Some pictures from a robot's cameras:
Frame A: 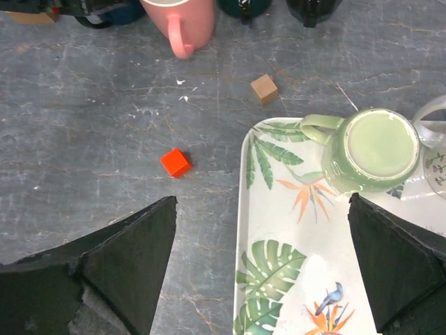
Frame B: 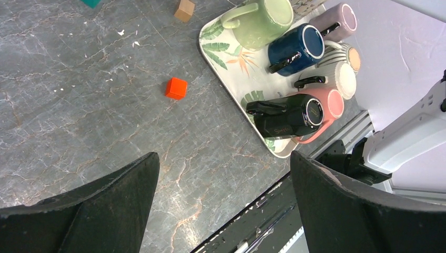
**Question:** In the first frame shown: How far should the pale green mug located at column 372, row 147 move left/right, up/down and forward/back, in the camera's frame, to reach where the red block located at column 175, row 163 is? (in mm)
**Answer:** 209 to the left, 15 down, 70 forward

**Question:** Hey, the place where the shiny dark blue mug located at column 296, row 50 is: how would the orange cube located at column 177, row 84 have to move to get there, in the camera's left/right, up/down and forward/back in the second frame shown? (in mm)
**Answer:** 212 to the right, 84 up, 91 forward

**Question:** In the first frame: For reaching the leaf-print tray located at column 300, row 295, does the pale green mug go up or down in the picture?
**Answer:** down

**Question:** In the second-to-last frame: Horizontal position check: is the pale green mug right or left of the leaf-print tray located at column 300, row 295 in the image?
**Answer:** right

